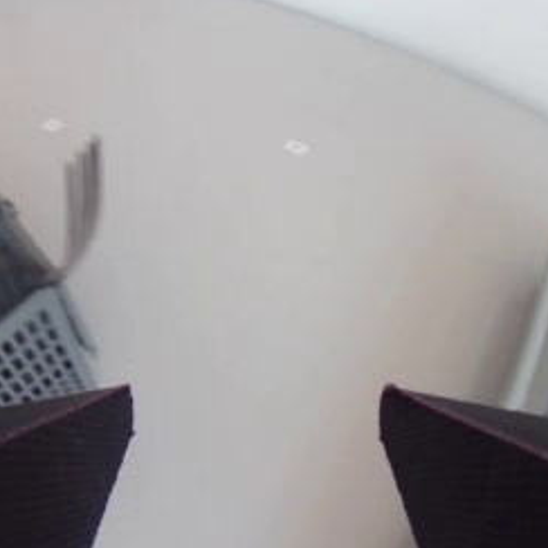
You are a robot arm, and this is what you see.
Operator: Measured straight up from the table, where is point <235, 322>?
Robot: ~0 inches.
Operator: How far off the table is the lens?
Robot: ~11 inches.
